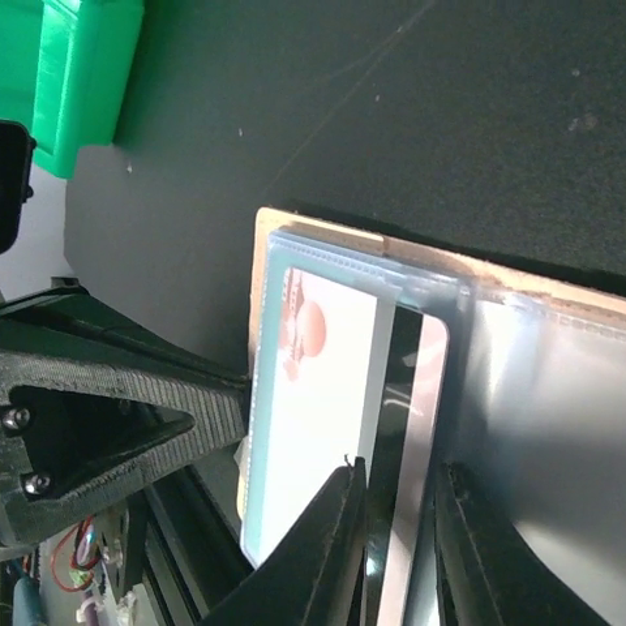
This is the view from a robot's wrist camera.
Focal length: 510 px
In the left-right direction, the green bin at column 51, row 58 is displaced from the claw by 7.0in to the left.
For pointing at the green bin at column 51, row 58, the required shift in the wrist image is up.
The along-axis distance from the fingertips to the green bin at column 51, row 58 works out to 8.4in.
